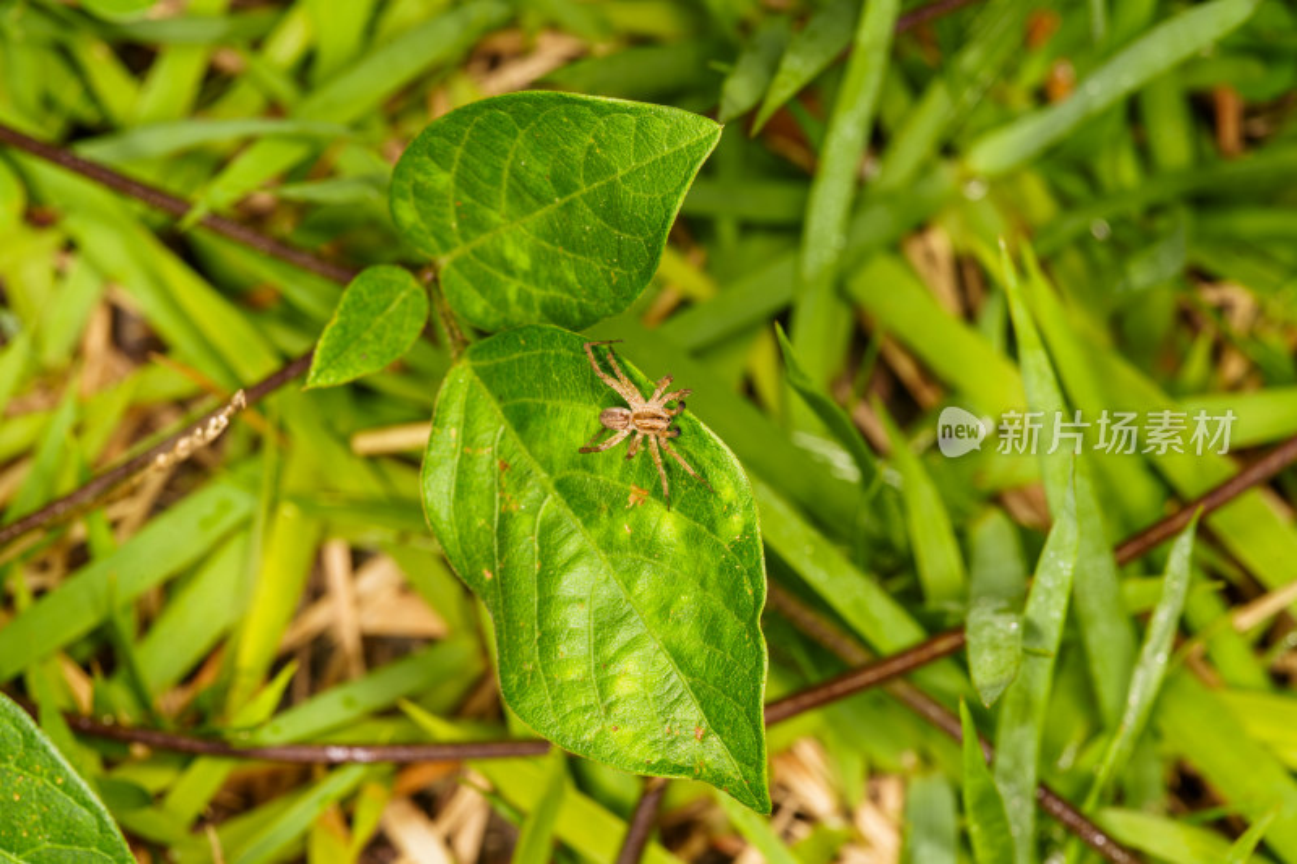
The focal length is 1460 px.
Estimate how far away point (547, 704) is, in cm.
16.8
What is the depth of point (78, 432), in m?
0.245
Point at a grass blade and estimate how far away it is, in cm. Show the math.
Pixel: (1036, 680)
Edge pixels: (1014, 858), (1069, 485)
Span in the image = sqrt((1069 - 1014)^2 + (858 - 485)^2) = 377 px
Actual span ≈ 5.4 cm
Distance from the camera = focal length * actual span / span in the image = 1460 * 5.4 / 377 = 20.9 cm
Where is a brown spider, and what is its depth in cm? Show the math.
Pixel: (641, 419)
Edge pixels: (587, 342), (710, 490)
Span in the image = sqrt((710 - 587)^2 + (490 - 342)^2) = 192 px
Actual span ≈ 2.2 cm
Distance from the camera = focal length * actual span / span in the image = 1460 * 2.2 / 192 = 16.7 cm
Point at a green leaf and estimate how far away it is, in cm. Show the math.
Pixel: (602, 568)
Edge pixels: (472, 347), (764, 811)
Span in the image = sqrt((764 - 472)^2 + (811 - 347)^2) = 548 px
Actual span ≈ 6.4 cm
Distance from the camera = focal length * actual span / span in the image = 1460 * 6.4 / 548 = 17.1 cm
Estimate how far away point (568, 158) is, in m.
0.169
